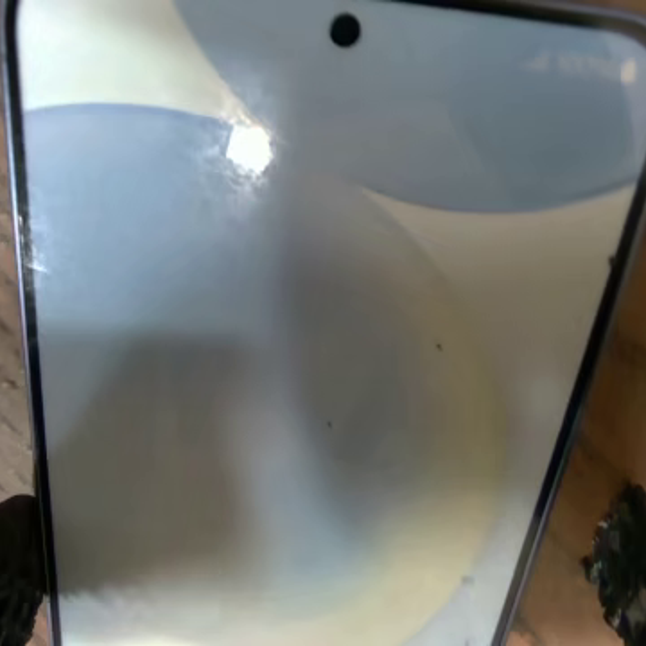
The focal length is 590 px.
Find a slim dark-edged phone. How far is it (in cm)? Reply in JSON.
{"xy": [296, 359], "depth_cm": 8.6}
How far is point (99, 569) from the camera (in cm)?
10.1
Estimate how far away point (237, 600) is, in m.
0.101
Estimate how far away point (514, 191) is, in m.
0.078
